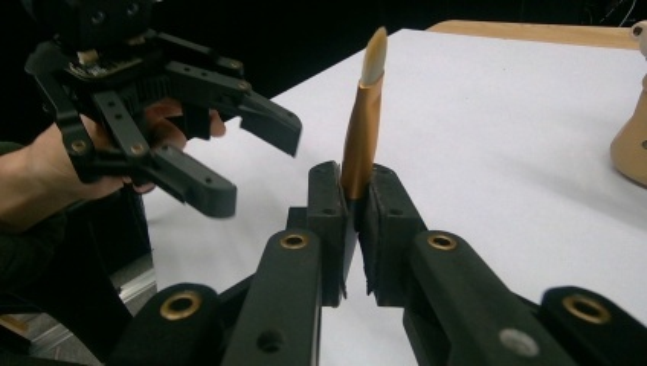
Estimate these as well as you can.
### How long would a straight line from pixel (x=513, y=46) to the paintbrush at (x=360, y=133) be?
42.7cm.

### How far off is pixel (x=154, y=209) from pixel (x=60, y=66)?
23.3cm.

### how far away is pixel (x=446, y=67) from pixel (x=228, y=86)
33.3cm.

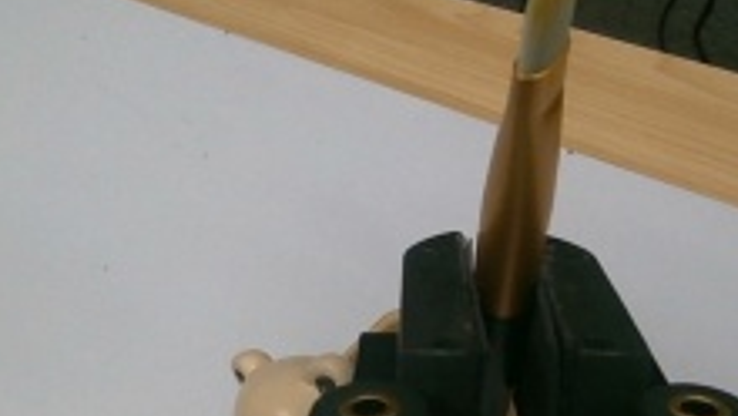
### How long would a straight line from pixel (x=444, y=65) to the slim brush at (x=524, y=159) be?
30.3cm.

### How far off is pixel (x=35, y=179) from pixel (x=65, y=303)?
8.1cm.

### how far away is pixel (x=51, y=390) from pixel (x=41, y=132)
15.2cm.

